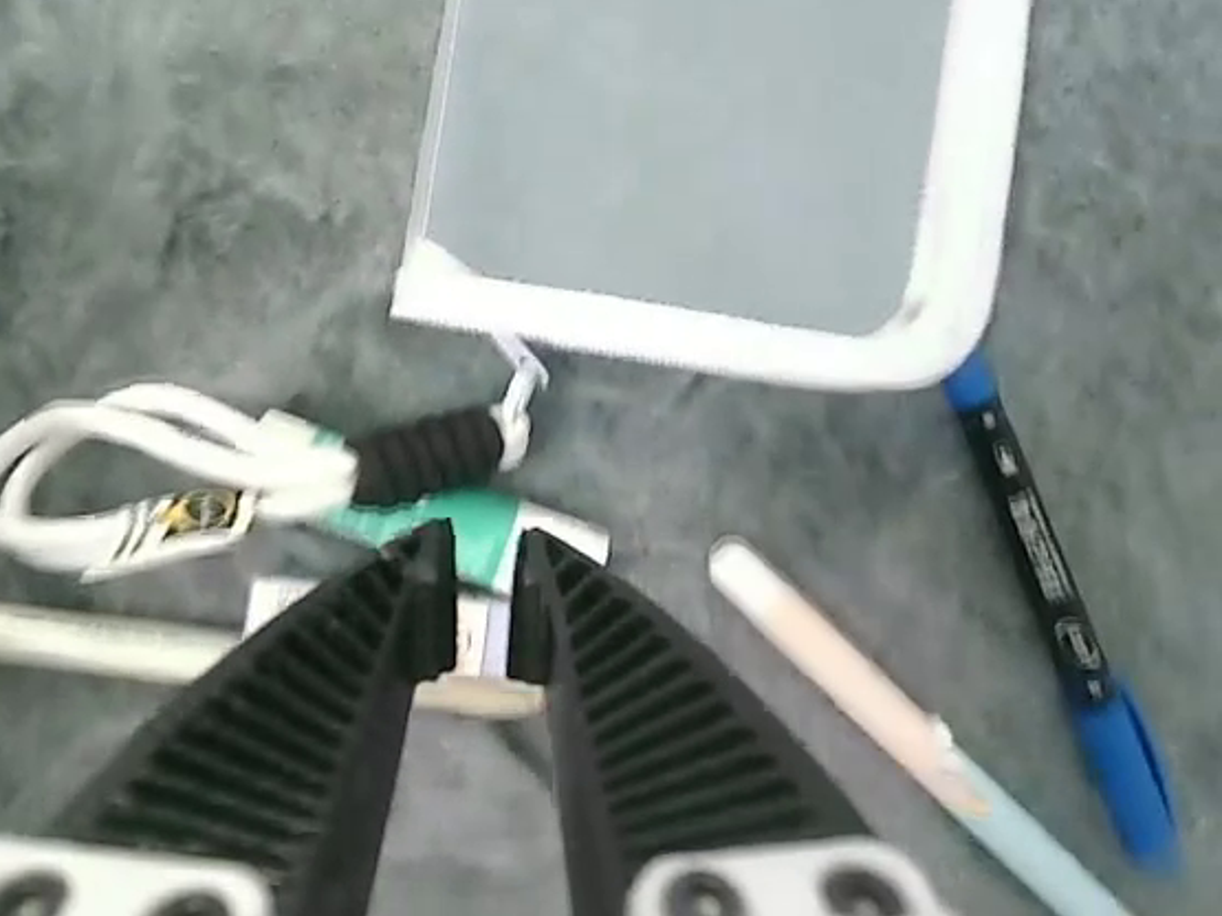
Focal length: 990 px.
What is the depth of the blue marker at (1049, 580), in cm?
23.8
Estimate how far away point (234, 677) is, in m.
0.100
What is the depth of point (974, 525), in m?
0.235
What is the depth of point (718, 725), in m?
0.097
